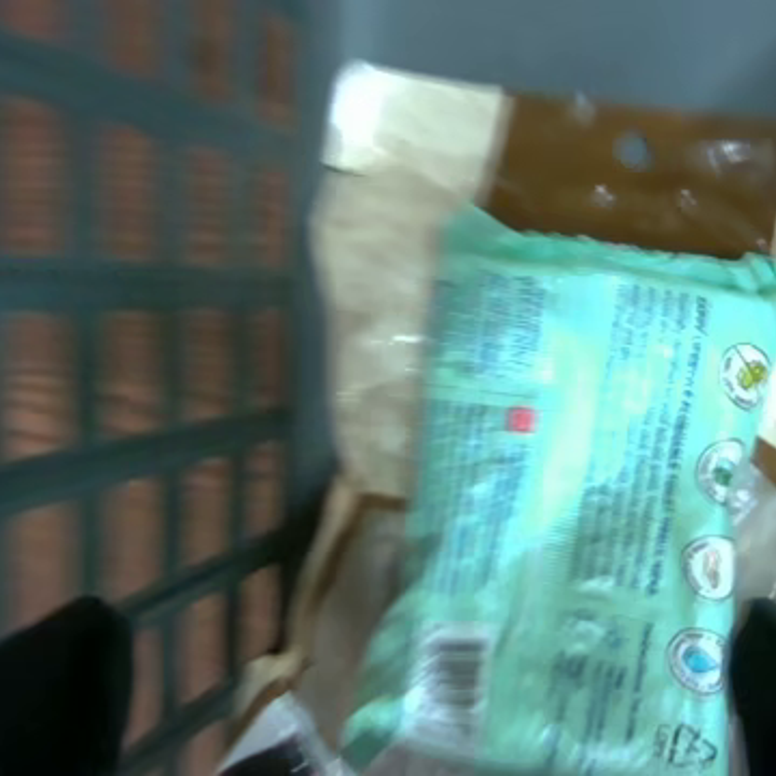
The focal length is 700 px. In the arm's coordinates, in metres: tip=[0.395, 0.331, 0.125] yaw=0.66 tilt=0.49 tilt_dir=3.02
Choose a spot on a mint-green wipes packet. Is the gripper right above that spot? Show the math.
Mint-green wipes packet: pixel (546, 660)
Where the gripper would land: (497, 520)
Gap right in the picture ~ 0.011 m
Gap up in the picture ~ -0.028 m
Picture right, in the arm's axes = (cos(yaw), sin(yaw)) = (cos(0.66), sin(0.66)) = (0.790, 0.613)
Picture up, in the arm's axes = (-sin(yaw), cos(yaw)) = (-0.613, 0.790)
Move = gap right * picture right + gap up * picture up = 0.011 * (0.790, 0.613) + (-0.028) * (-0.613, 0.790) = (0.026, -0.015) m
New position = tip + move = (0.395, 0.331) + (0.026, -0.015) = (0.421, 0.316) m
Distance to move = sqrt(0.026**2 + (-0.015)**2) = 0.030 m
Lined up (within 0.02 m)? 0.030 >= 0.02, so no
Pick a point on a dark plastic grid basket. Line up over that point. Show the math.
Dark plastic grid basket: pixel (20, 427)
Where the gripper would land: (497, 520)
Gap right in the picture ~ -0.078 m
Gap up in the picture ~ 0.022 m
Picture right, in the arm's axes = (cos(yaw), sin(yaw)) = (cos(0.66), sin(0.66)) = (0.790, 0.613)
Picture up, in the arm's axes = (-sin(yaw), cos(yaw)) = (-0.613, 0.790)
Move = gap right * picture right + gap up * picture up = -0.078 * (0.790, 0.613) + 0.022 * (-0.613, 0.790) = (-0.075, -0.030) m
New position = tip + move = (0.395, 0.331) + (-0.075, -0.030) = (0.320, 0.301) m
Distance to move = sqrt((-0.075)**2 + (-0.030)**2) = 0.081 m
Lined up already (within 0.02 m)? 0.081 >= 0.02, so no
